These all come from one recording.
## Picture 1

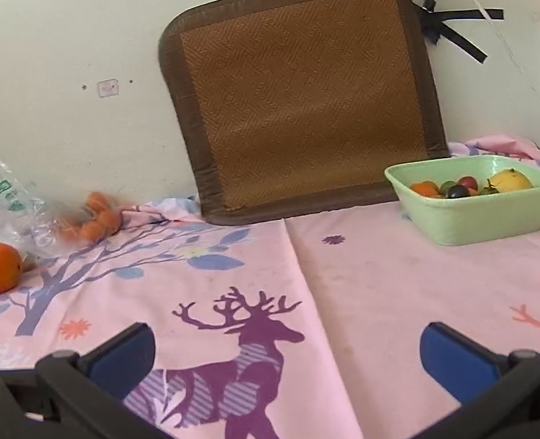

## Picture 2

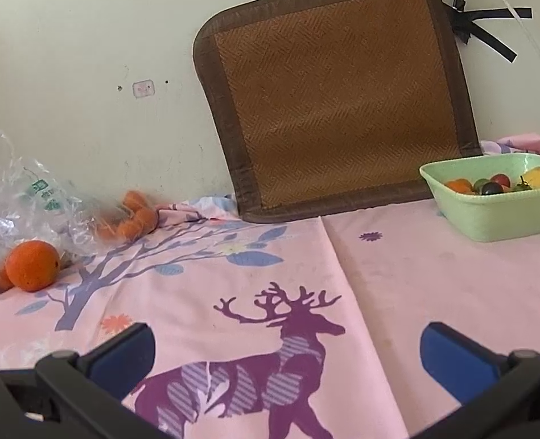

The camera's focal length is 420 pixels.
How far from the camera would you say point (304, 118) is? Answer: 62.3 cm
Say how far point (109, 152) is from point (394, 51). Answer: 47.6 cm
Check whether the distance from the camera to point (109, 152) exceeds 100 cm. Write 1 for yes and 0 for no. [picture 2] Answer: 0
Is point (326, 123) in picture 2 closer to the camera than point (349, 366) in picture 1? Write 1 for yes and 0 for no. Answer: 0
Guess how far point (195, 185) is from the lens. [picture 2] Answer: 67.8 cm
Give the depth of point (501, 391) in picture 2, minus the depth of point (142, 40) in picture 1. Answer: -51.1 cm
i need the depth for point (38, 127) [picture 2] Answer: 64.4 cm
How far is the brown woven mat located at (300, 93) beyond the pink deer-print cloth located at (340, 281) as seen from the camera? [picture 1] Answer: 23.2 cm
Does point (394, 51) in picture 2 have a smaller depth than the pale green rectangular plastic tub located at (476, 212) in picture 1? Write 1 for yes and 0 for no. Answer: 0
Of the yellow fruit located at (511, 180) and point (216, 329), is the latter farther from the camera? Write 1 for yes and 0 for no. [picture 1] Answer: 0
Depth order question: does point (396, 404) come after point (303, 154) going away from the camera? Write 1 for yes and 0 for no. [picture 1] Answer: 0
